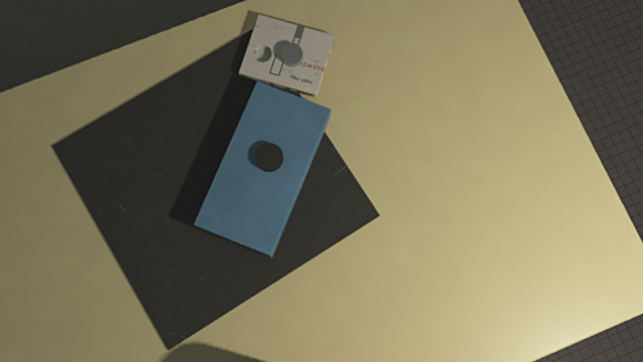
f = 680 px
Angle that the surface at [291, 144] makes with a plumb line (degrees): 90 degrees
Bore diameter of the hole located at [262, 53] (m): 0.021m
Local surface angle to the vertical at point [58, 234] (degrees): 90 degrees
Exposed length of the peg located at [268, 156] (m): 0.007m
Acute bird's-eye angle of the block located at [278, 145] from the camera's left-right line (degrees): 68 degrees
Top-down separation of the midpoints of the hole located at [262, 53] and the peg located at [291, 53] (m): 0.034m
